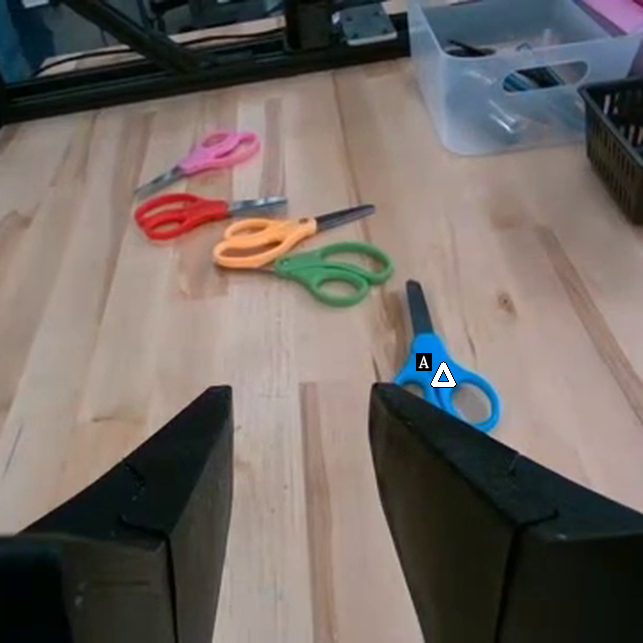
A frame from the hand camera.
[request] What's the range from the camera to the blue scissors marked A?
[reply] About 31.5 cm from the camera.
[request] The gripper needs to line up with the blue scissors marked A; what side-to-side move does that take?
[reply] Maybe 8.9 cm right.
